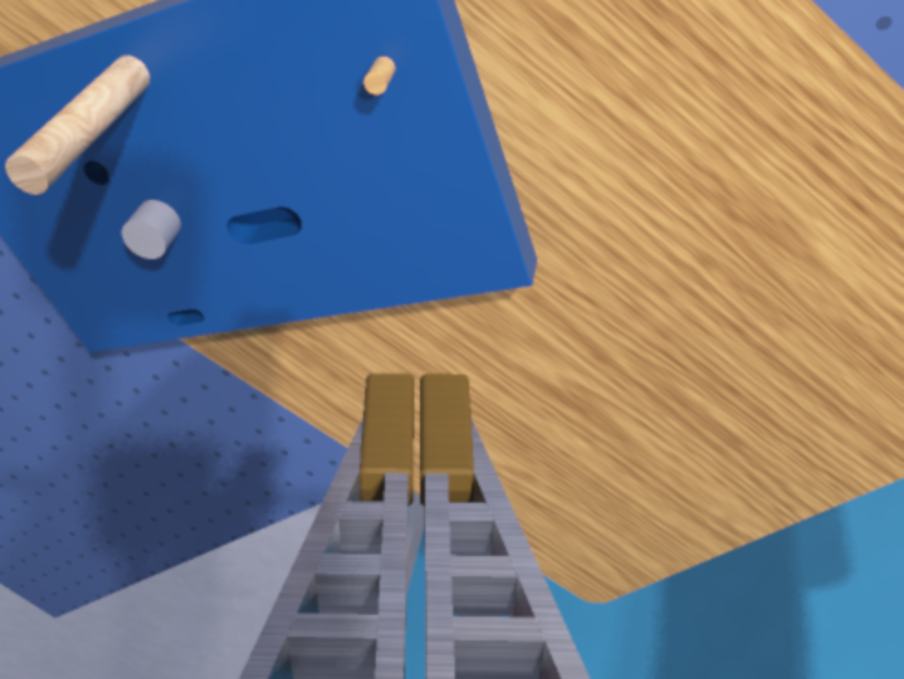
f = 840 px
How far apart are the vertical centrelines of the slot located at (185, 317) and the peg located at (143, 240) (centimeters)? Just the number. 5.0
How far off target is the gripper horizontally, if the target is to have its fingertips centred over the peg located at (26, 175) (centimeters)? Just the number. 13.6
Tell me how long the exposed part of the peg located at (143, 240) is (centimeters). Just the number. 1.4
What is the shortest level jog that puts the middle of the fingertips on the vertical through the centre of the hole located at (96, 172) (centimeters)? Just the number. 17.4
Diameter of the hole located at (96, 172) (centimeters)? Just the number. 1.1
